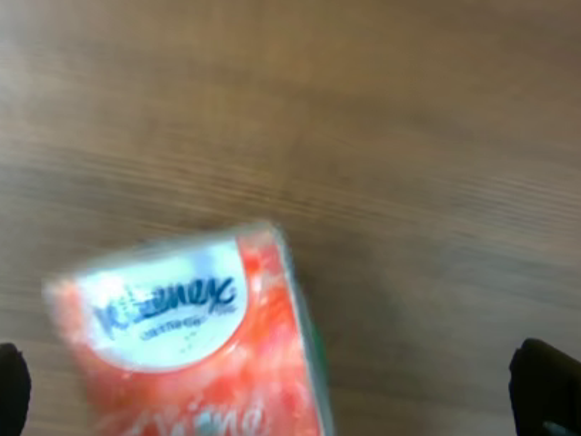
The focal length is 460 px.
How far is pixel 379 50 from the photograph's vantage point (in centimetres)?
21.3

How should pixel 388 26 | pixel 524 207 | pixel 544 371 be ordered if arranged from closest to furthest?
pixel 544 371 → pixel 388 26 → pixel 524 207

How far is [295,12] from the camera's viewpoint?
205 mm

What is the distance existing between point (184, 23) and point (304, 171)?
3.30 inches

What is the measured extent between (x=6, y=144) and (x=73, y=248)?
0.172 ft

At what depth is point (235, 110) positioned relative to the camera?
0.20 m

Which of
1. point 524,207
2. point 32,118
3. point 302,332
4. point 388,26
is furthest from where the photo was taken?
point 524,207

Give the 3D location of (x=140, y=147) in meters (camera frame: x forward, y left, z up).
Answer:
(0.200, 0.066, 0.031)

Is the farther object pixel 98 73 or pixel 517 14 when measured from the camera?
pixel 517 14

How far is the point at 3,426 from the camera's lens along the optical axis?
0.267 feet

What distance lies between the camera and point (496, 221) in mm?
231

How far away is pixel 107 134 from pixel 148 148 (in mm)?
19

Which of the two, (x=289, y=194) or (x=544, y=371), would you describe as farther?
(x=289, y=194)

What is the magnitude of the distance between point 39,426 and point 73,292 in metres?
0.15

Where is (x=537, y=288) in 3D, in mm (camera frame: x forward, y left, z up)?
(239, -124, -35)

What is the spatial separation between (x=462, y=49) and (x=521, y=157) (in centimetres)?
6.1

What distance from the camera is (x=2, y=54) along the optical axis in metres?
0.19

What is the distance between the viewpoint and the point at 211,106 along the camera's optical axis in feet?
0.67

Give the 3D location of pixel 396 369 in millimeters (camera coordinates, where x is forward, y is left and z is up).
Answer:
(231, -52, -74)

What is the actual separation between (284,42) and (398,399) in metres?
0.18

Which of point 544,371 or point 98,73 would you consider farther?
point 98,73

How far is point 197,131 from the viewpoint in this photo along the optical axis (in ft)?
0.67

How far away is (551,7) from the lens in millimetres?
225
